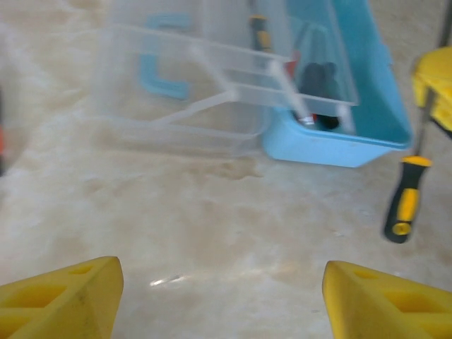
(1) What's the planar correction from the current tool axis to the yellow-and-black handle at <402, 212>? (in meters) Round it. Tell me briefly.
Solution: Shift 0.12 meters to the right and 0.03 meters down.
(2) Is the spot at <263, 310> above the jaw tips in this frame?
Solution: No.
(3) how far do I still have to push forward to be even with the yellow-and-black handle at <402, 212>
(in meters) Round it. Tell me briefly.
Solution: Looks like 0.09 meters.
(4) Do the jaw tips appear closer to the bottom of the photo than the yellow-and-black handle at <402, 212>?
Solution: Yes.
